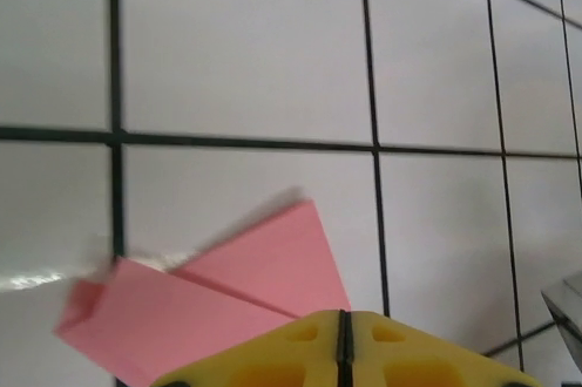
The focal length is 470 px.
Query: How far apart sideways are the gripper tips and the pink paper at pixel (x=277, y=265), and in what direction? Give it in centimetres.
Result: Left 2.2 cm.
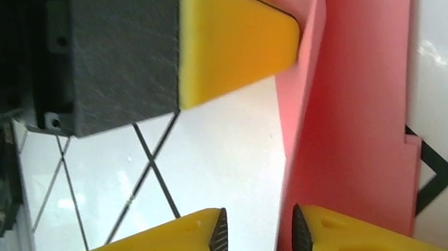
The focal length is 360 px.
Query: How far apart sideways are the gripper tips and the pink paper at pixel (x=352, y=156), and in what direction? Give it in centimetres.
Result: Right 2.7 cm.
